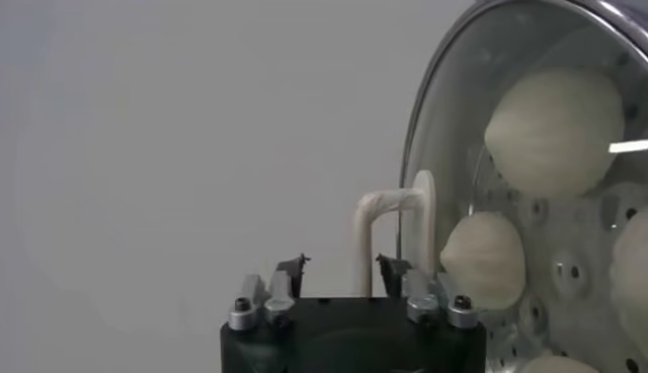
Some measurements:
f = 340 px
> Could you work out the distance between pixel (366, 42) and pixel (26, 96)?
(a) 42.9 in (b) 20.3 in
(b) 20.3 in
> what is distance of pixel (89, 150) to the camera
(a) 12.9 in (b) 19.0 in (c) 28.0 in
(b) 19.0 in
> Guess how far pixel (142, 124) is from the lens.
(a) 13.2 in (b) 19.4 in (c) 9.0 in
(b) 19.4 in
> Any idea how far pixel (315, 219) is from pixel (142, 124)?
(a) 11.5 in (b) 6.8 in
(a) 11.5 in
